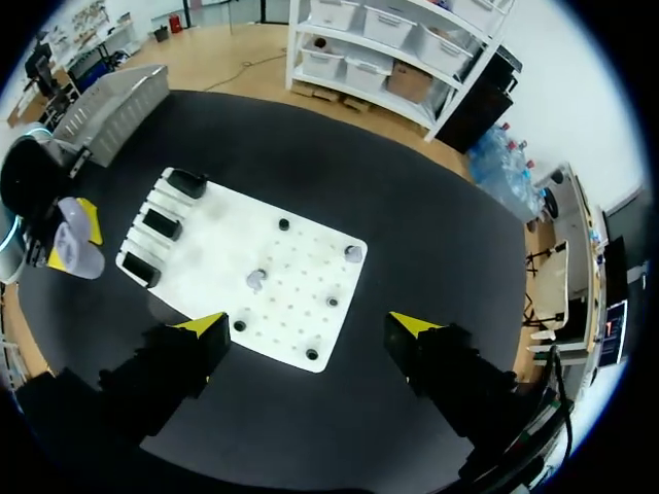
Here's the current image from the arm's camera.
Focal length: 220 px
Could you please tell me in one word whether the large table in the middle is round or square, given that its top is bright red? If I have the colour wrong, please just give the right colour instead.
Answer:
Black
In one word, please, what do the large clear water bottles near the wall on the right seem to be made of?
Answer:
Plastic
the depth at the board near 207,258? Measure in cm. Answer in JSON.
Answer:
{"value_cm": 22.2}
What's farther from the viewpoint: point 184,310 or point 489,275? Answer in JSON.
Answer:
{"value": "point 489,275"}
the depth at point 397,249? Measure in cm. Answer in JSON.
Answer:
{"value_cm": 26.0}
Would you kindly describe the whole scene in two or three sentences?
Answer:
A wide-angle view looks down on a dark table holding a pale, flat panel with several small dark round pieces and three black blocks along one end. Black gripper parts with yellow patches reach in from the lower edge, and more robotic equipment is visible at the left. Around the table are a white shelving unit with bins, some large clear bottles, and a desk with a screen, on a light wood-coloured floor.
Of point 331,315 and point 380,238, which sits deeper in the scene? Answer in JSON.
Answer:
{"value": "point 380,238"}
